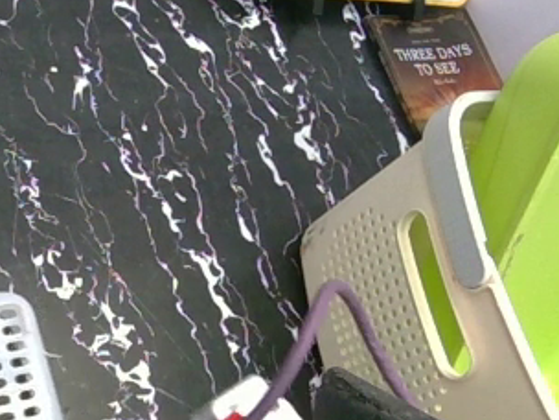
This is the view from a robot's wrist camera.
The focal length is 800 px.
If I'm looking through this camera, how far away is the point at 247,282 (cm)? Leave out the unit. 67.4
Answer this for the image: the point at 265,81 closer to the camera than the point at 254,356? No
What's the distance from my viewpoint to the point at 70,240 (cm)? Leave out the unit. 59.2
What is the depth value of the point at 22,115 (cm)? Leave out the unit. 61.5
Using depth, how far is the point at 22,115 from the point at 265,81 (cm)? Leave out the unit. 26.2
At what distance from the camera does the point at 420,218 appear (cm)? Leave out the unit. 61.8
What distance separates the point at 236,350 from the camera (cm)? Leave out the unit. 63.7
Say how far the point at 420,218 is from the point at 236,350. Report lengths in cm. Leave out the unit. 17.0
